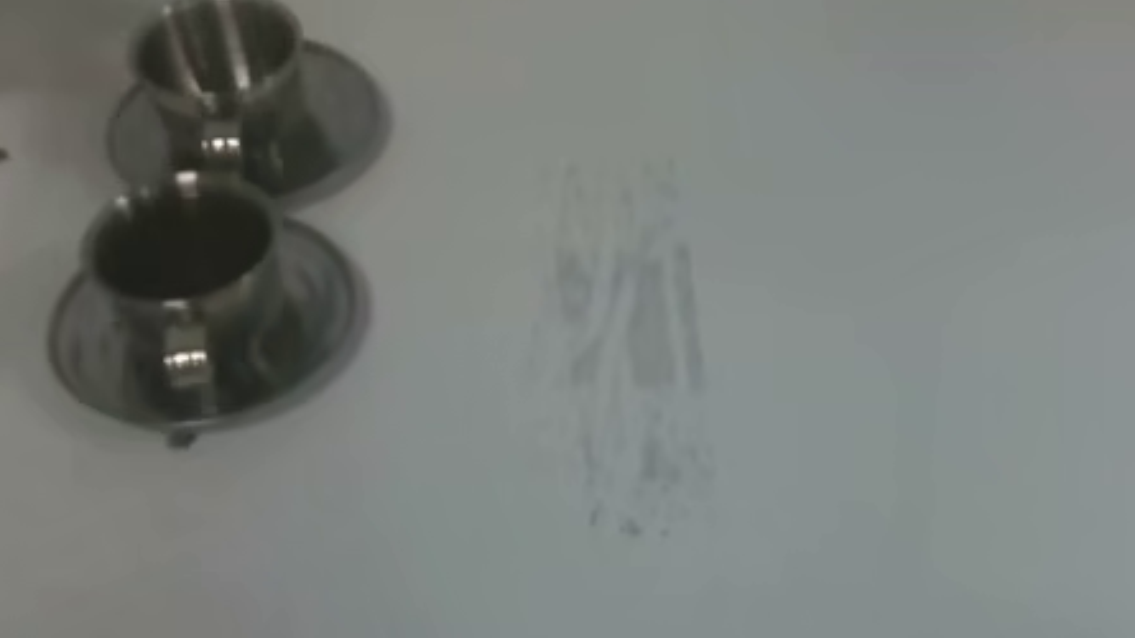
**Question:** Grasp planning: width of the cup at (184, 246)? Tell me briefly.
**Answer:** To grasp the cup at (184, 246), the gripper must open about 51 mm.

